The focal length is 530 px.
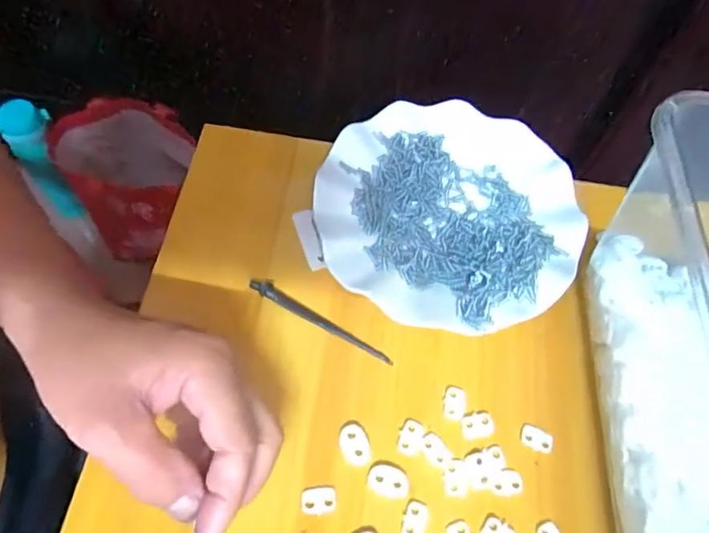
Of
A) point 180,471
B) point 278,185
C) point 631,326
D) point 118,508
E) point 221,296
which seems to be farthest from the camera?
point 278,185

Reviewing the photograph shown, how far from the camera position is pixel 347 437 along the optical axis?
31.2 centimetres

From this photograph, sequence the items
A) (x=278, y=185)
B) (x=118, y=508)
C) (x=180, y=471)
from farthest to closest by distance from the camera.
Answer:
(x=278, y=185)
(x=118, y=508)
(x=180, y=471)

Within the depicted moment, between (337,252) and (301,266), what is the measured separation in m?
0.033

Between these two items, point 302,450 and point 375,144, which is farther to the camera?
point 375,144

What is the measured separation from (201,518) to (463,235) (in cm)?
24.0

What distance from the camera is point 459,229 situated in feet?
1.238

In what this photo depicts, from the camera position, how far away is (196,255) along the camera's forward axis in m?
0.366

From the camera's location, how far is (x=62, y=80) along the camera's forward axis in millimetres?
740

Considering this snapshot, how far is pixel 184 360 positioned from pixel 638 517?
23.7 centimetres

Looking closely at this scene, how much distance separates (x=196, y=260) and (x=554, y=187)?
0.260m

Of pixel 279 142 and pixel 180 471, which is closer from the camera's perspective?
pixel 180 471

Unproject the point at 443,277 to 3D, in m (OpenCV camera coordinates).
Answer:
(0.059, 0.007, 0.358)

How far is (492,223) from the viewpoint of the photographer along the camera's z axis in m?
0.383

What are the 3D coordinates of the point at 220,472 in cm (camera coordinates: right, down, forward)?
(-5.9, 9.0, 23.4)

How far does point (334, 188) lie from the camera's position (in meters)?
0.374

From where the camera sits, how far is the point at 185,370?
23.8 cm

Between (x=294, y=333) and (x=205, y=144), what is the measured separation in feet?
0.553

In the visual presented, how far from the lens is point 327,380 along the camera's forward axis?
328 millimetres

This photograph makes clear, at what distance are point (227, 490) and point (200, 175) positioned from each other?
0.239 metres

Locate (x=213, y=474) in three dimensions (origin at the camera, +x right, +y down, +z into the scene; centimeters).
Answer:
(-6.2, 9.2, 23.6)

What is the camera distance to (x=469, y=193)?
404mm

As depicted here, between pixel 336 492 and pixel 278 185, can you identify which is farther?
pixel 278 185
